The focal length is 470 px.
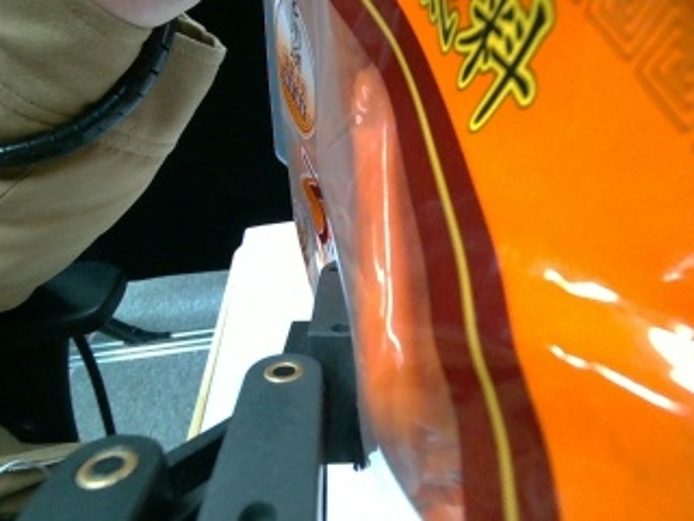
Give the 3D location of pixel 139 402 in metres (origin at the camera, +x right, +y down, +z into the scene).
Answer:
(-0.525, 0.362, 1.222)

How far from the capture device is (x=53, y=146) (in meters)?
0.233

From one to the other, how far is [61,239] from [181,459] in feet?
0.893

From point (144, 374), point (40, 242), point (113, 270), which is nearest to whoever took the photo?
point (40, 242)

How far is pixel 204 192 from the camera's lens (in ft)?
4.385

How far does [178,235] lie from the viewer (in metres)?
1.416

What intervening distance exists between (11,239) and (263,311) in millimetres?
164

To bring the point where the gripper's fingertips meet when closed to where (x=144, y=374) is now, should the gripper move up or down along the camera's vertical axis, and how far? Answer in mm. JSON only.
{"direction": "down", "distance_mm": 302}

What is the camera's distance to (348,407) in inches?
3.45

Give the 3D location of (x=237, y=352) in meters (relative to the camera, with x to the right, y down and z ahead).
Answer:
(-0.075, 0.064, 0.331)

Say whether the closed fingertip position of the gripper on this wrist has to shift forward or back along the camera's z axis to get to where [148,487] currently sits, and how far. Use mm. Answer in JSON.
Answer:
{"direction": "back", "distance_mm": 51}

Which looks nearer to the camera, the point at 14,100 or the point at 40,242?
the point at 14,100

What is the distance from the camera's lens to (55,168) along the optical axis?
0.832 feet

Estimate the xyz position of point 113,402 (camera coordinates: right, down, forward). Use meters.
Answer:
(-0.596, 0.365, 1.233)

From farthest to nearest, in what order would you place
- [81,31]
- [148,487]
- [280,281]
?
[280,281]
[81,31]
[148,487]

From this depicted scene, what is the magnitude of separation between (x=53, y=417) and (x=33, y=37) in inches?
15.33

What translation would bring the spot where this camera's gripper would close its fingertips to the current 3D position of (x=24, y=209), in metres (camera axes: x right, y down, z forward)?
(-0.191, -0.035, 0.155)

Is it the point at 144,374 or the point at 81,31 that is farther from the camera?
the point at 144,374

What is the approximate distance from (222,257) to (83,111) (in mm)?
1288

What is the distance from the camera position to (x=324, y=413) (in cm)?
7.4

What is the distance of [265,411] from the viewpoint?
0.234ft

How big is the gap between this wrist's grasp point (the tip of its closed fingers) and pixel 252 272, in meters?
0.317

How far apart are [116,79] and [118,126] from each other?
3.1 cm

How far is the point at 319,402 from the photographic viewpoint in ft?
0.239

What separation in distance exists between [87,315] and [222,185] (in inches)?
38.42

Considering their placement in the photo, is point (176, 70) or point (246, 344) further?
point (246, 344)

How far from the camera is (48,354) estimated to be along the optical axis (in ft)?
1.404
